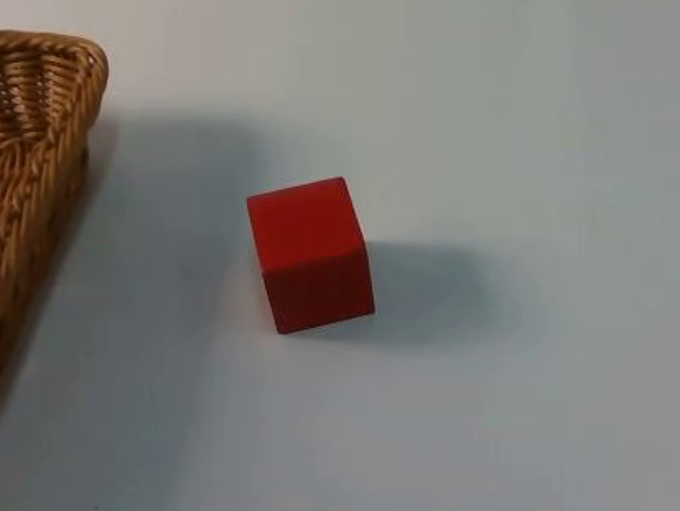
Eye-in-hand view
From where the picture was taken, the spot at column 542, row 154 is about 0.560 m away.
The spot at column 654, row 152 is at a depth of 0.551 m.
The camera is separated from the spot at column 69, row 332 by 0.510 m.
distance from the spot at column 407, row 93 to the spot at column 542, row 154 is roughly 0.096 m
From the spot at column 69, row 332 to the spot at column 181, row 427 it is 0.086 m.
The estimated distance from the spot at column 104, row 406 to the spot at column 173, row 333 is 0.049 m.
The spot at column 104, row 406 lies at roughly 0.478 m from the camera.
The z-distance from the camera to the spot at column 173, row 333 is 0.503 m.
